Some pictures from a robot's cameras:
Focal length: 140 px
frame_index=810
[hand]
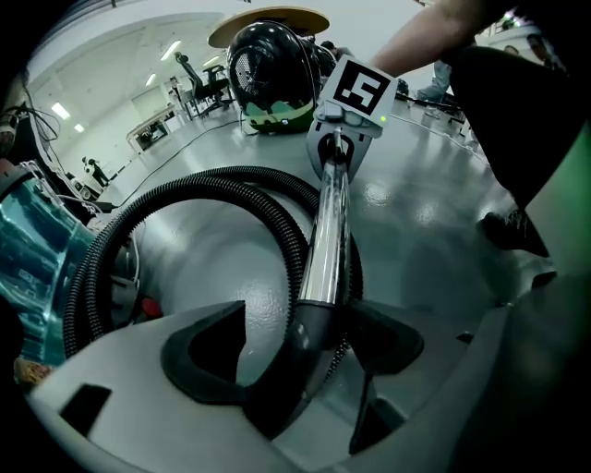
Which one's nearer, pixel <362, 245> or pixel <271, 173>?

pixel <362, 245>

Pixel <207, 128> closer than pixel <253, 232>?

Nope.

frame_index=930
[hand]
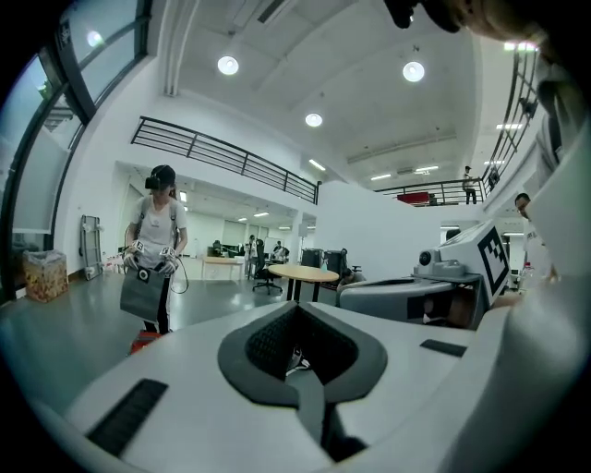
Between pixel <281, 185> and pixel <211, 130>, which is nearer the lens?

pixel <211, 130>

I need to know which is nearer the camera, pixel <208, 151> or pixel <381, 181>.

pixel <208, 151>

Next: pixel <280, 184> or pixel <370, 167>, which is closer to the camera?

pixel <280, 184>

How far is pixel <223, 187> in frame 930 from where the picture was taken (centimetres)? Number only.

331.5

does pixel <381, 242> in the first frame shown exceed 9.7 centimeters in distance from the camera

Yep.

